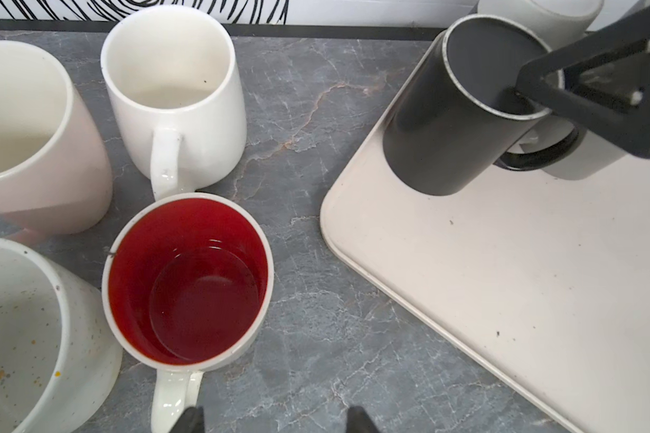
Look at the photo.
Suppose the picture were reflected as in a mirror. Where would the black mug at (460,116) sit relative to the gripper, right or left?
Left
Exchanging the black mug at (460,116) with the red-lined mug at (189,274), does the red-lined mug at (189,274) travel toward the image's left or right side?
Right
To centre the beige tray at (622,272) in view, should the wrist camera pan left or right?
Right
